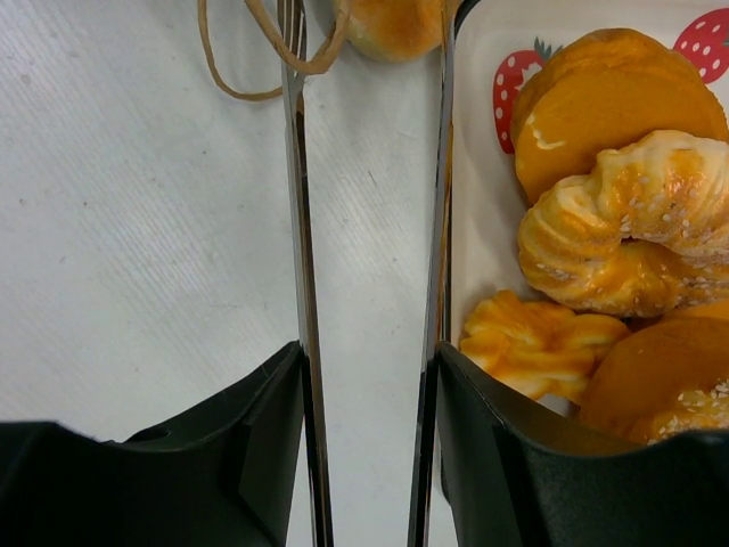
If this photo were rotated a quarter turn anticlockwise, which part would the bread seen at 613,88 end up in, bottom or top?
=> top
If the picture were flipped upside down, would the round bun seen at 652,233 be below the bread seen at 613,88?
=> no
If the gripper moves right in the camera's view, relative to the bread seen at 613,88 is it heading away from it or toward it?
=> toward it
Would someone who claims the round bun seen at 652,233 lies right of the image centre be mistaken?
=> no
